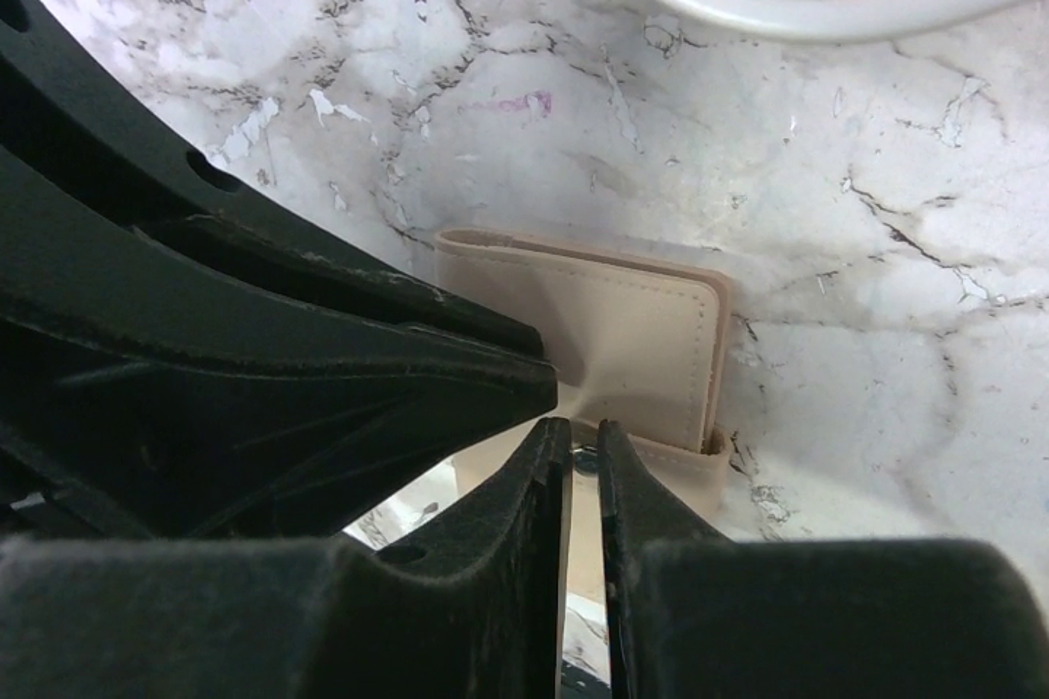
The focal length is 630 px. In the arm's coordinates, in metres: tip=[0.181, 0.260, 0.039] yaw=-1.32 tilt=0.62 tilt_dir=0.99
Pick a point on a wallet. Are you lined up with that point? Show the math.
Wallet: pixel (630, 313)
Where the gripper would land if it went straight down: (605, 410)
Offset right in the picture ≈ 0.007 m
Offset up in the picture ≈ 0.026 m
Picture right, in the arm's axes = (cos(yaw), sin(yaw)) = (cos(-1.32), sin(-1.32)) = (0.248, -0.969)
Picture up, in the arm's axes = (-sin(yaw), cos(yaw)) = (0.969, 0.248)
Move = offset right · picture right + offset up · picture up = 0.007 · (0.248, -0.969) + 0.026 · (0.969, 0.248) = (0.027, 0.000) m
New position = tip + move = (0.181, 0.260) + (0.027, 0.000) = (0.208, 0.260) m
Distance to move = √(0.027² + 0.000²) = 0.027 m
Lined up (within 0.02 m)? 0.027 ≥ 0.02, so no
